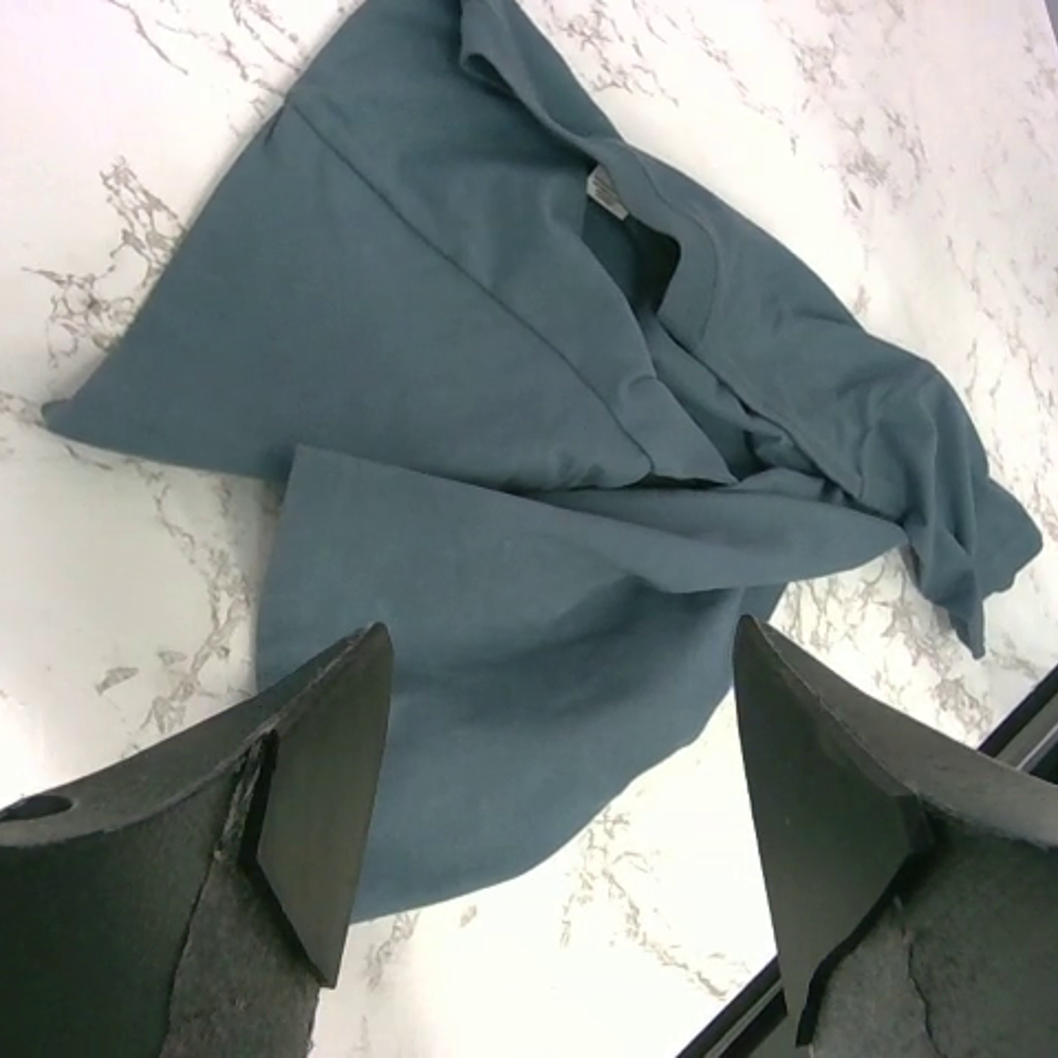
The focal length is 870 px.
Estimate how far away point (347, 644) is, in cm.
13.1
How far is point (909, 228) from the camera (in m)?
0.554
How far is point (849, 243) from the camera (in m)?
0.525
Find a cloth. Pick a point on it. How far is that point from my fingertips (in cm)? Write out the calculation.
Where the fingertips would meet: at (556, 640), depth ≈ 14.9 cm
Cloth: at (565, 428), depth ≈ 37.4 cm
Forward = object depth - fingertip depth = 37.4 - 14.9 = 22.5 cm
Right of the fingertips ≈ 0.1 cm
Down from the fingertips ≈ -6.3 cm
Straight-line distance = √(forward² + right² + down²) = √(22.5² + 0.1² + (-6.3)²) = 23.4 cm
